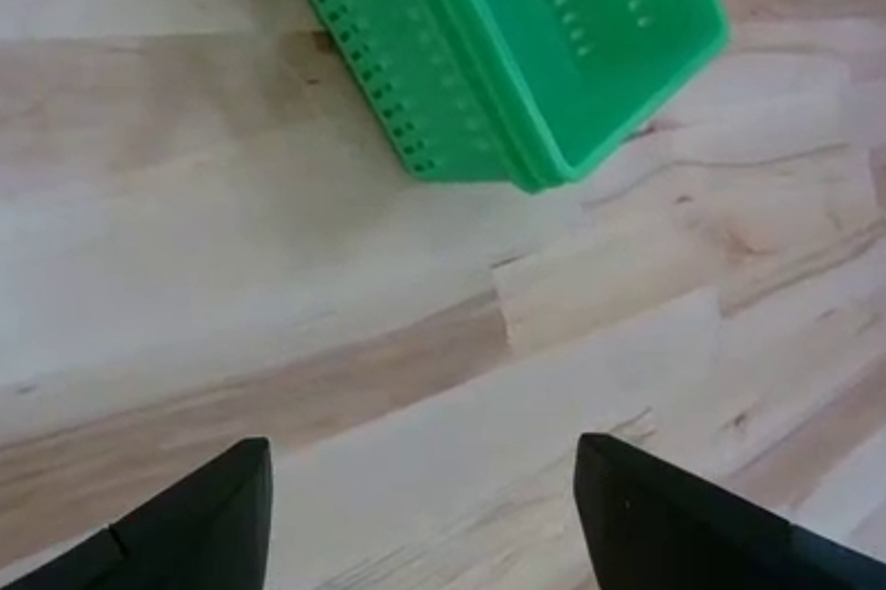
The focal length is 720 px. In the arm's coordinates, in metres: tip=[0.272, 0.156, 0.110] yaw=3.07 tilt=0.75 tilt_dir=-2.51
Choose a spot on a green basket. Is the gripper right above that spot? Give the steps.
Green basket: at (569, 25)
Spot straight below the gripper: (157, 448)
Offset right in the picture ≈ 0.147 m
Offset up in the picture ≈ 0.160 m
Picture right, in the arm's axes = (cos(yaw), sin(yaw)) = (cos(3.07), sin(3.07)) = (-0.997, 0.072)
Picture up, in the arm's axes = (-sin(yaw), cos(yaw)) = (-0.072, -0.997)
Move = offset right * picture right + offset up * picture up = 0.147 * (-0.997, 0.072) + 0.160 * (-0.072, -0.997) = (-0.158, -0.149) m
Goal = tip + move = (0.272, 0.156) + (-0.158, -0.149) = (0.114, 0.007) m
Length of the move = sqrt((-0.158)^2 + (-0.149)^2) = 0.217 m
Lined up (within 0.02 m)? 0.217 >= 0.02, so no
